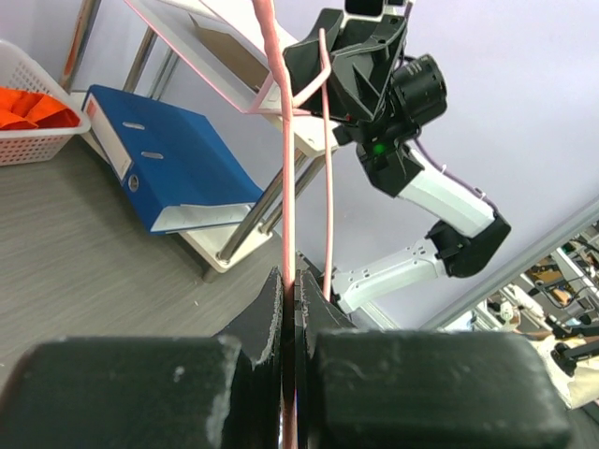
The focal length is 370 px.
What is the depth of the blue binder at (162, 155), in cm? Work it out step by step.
Physical span ≈ 33.5 cm
Edges: (112, 88), (215, 225)
Span in pixels = √((215 - 112)² + (225 - 88)²) = 171 px
Distance = focal length × physical span / span in pixels = 370 × 33.5 / 171 = 72.5 cm
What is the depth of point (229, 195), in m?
0.72
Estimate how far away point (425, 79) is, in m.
0.40
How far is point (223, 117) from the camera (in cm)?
103.3
